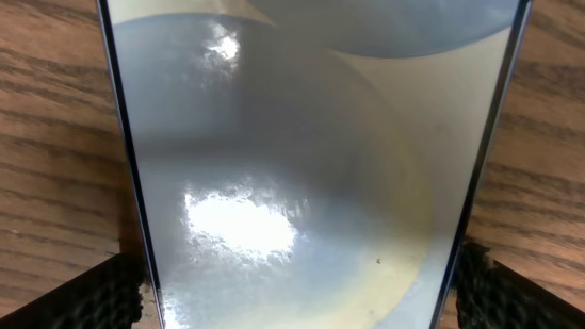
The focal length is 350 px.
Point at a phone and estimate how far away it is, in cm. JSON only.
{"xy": [311, 69], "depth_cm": 7.0}
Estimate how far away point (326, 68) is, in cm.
7.0
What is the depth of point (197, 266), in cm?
9.2
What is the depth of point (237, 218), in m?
0.086
